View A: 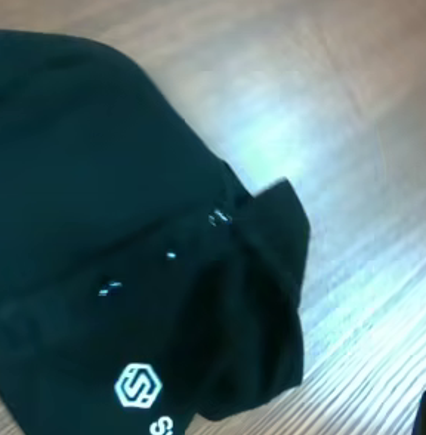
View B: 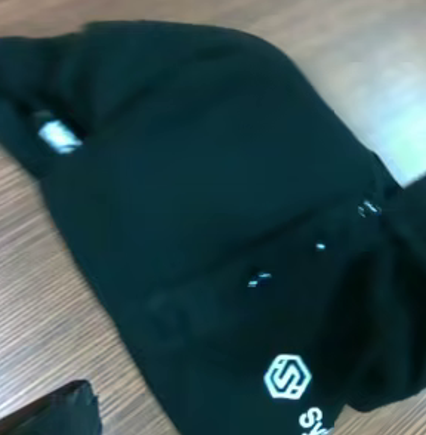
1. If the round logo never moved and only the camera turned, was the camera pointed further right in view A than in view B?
Yes
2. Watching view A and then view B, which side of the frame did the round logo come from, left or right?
Left
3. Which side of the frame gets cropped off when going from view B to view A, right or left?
Left
